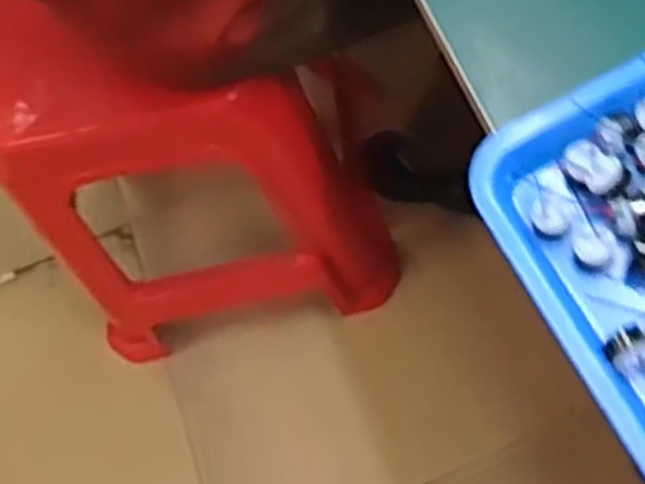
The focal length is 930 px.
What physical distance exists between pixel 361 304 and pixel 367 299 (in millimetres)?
11

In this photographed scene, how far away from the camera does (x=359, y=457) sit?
128.9cm

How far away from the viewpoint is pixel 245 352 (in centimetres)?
131.8

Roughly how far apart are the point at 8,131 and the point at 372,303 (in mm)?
550

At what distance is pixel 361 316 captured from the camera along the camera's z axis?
4.381 feet

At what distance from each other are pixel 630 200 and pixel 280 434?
87.2 centimetres

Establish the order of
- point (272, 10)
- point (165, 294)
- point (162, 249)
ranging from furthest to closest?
point (162, 249), point (165, 294), point (272, 10)

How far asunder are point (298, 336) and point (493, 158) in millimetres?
865

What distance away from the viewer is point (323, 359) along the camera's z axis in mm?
1321

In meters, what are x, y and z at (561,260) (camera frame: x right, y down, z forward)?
(0.127, 0.011, 0.486)

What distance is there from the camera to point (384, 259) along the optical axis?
1.297 metres

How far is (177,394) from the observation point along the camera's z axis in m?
1.314

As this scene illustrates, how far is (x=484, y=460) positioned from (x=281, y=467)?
260 mm

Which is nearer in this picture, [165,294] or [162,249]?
[165,294]

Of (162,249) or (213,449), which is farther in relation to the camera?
(162,249)

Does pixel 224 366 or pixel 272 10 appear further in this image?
pixel 224 366

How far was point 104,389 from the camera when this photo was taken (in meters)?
1.344

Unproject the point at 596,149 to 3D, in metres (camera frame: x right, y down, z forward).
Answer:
(0.148, -0.049, 0.487)

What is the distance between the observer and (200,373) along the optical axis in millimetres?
1312

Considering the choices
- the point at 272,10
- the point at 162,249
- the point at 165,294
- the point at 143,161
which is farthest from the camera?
the point at 162,249

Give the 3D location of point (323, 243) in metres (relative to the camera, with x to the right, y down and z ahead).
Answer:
(0.004, 0.001, 1.156)

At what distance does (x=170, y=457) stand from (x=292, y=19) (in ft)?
2.224

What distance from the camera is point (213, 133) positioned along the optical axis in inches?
38.86
